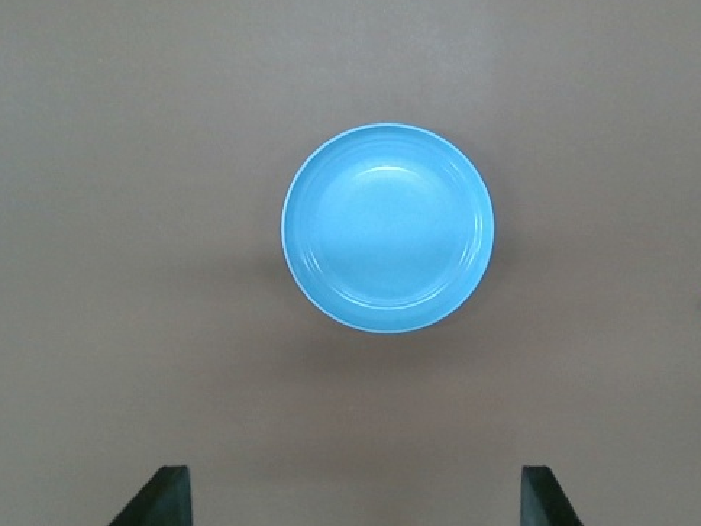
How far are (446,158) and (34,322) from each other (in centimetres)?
43.9

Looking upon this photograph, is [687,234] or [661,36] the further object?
[687,234]

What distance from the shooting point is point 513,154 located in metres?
0.523

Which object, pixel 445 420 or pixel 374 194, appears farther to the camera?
pixel 445 420

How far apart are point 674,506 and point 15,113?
78.6cm

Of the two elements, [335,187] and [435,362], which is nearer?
[335,187]

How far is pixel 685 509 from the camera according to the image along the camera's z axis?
593 millimetres

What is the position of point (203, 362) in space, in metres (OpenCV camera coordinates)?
(-0.149, 0.102, 0.583)

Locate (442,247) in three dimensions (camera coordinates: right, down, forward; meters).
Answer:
(0.089, -0.015, 0.538)

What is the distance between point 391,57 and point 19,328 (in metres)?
0.454

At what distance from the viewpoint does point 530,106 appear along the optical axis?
1.684 ft

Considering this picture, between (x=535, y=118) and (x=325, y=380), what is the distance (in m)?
0.331

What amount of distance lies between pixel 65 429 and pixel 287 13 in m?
0.476

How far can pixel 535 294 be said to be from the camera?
0.551 metres

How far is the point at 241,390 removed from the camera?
1.929ft

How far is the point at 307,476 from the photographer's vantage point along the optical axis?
60.5 centimetres

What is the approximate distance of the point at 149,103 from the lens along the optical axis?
53.2cm

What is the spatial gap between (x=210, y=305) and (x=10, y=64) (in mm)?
282

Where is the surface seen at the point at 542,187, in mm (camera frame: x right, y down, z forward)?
(185, -73, 528)

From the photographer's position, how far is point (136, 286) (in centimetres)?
57.0

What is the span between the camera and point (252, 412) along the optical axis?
59.2 centimetres
